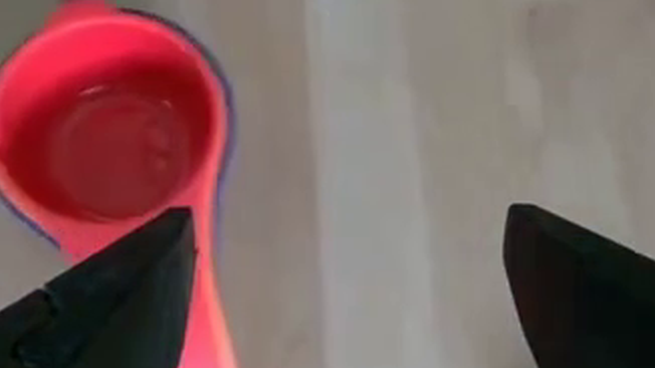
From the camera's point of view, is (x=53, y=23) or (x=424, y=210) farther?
(x=424, y=210)

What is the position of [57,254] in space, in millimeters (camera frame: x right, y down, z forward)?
(-105, 27, 248)

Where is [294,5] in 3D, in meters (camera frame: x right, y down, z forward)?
(-0.016, -0.083, 0.295)

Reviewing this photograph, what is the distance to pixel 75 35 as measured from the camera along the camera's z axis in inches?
8.34

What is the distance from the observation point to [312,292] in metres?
0.264

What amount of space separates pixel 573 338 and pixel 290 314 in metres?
0.179

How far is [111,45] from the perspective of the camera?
22.2 centimetres

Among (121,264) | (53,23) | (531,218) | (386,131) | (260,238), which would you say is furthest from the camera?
(386,131)

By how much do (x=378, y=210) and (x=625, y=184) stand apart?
11.6 centimetres

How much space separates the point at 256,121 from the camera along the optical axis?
0.277 m

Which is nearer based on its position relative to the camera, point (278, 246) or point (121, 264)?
point (121, 264)

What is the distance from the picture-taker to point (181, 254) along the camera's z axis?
94 millimetres

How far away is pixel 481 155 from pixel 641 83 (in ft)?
0.309

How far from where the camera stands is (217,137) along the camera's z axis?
0.672ft

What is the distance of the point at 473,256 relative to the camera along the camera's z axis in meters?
0.280

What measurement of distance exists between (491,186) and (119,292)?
0.237m

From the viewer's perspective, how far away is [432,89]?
29.7 cm

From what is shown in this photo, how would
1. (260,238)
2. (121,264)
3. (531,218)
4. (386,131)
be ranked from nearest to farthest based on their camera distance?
(121,264) < (531,218) < (260,238) < (386,131)

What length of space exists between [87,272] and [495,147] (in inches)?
9.53

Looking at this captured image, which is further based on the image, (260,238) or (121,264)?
(260,238)

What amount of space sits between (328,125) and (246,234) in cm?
5.9

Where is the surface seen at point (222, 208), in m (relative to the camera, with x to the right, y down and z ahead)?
(-0.043, 0.010, 0.265)

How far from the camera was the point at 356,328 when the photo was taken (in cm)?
26.3
